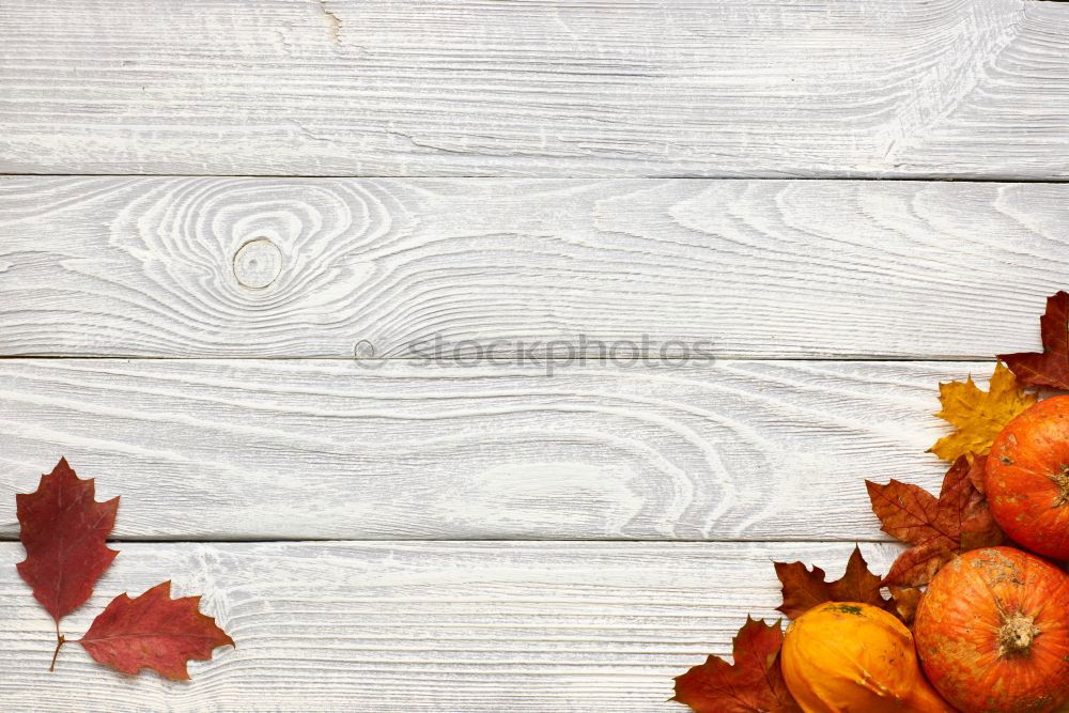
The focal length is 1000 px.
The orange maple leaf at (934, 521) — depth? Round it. That's 66 centimetres.
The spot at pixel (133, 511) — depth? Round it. That's 67 centimetres.
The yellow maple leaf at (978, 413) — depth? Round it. That's 67 centimetres.
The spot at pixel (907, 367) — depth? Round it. That's 68 centimetres.
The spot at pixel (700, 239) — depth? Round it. That's 69 centimetres.
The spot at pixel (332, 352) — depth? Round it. That's 68 centimetres.
